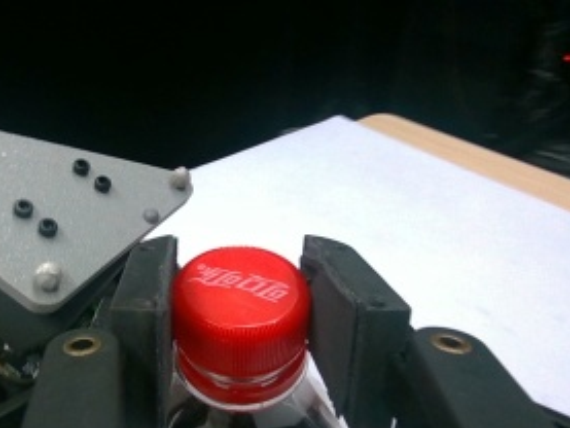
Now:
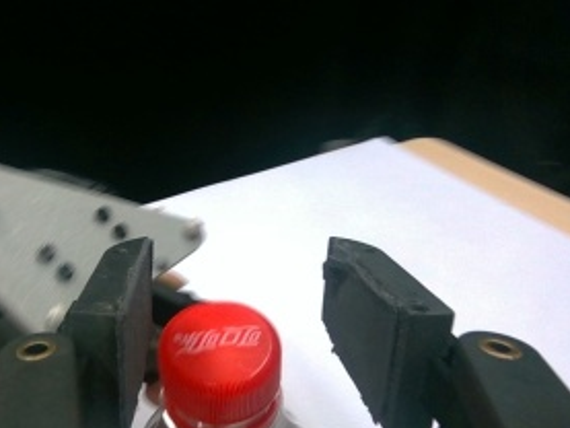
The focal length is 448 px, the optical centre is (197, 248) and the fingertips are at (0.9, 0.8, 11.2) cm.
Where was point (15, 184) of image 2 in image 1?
out of view
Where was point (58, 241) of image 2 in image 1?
[35, 197]
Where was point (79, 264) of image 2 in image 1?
[62, 220]
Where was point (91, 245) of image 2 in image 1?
[73, 200]
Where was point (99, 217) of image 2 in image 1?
[78, 169]
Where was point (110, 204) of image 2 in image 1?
[87, 157]
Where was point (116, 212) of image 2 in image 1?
[95, 165]
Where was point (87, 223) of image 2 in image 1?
[65, 176]
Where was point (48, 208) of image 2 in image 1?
[18, 163]
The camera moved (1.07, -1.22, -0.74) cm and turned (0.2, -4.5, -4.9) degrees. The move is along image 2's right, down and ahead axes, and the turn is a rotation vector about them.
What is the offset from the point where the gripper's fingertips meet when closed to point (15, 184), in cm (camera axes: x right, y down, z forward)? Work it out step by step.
Match in image 1: out of view, so can't triangulate
Estimated depth ~ 11.9 cm
Right of the camera = (x - centre x) * depth / focal length = (15 - 197) * 11.9 / 448 = -4.8 cm
Down from the camera = (y - centre y) * depth / focal length = (184 - 248) * 11.9 / 448 = -1.7 cm
From the fingertips = (right, down, depth) - fingertips = (-4.8, -1.7, 11.9) - (0.9, 0.8, 11.2) = (-5.7, -2.5, 0.7) cm
Would the fingertips close on that exact spot? no
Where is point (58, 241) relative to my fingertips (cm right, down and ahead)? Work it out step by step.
Match in image 1: (35, 197)
Lens distortion: small
Corrected for the turn = (35, 197) rotated by (-0.2, 4.5, 4.9) degrees = (78, 188)
Parallax in y = 188 - 241 = -53 px
Pixels from centre = 188 - 248 = -60 px
Depth = (focal length * move down - pixels from centre * move ahead) / parallax = (448 * (-1.22) - (-60) * (-0.74)) / (-53) = (-546.56 - 44.4) / (-53) = -590.96 / (-53) = 11.2 cm
Right of the camera = (x - centre x) * depth / focal length = (58 - 197) * 11.2 / 448 = -3.5 cm
Down from the camera = (y - centre y) * depth / focal length = (241 - 248) * 11.2 / 448 = -0.2 cm
From the fingertips = (right, down, depth) - fingertips = (-3.5, -0.2, 11.2) - (0.9, 0.8, 11.2) = (-4.4, -1.0, 0.0) cm
Would the fingertips close on that exact spot? maybe
